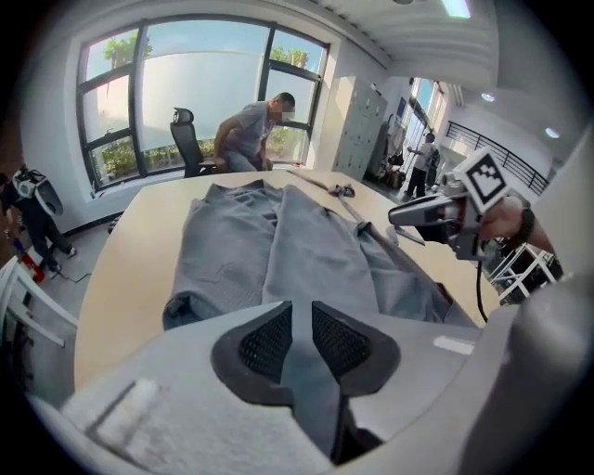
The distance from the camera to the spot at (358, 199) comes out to 516 millimeters.
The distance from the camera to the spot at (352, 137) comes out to 1648 millimeters.
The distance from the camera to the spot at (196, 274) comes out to 162 millimeters.
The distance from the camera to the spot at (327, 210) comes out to 344 millimeters.
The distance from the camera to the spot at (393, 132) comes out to 2067 millimeters.
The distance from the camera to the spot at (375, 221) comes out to 406 millimeters.
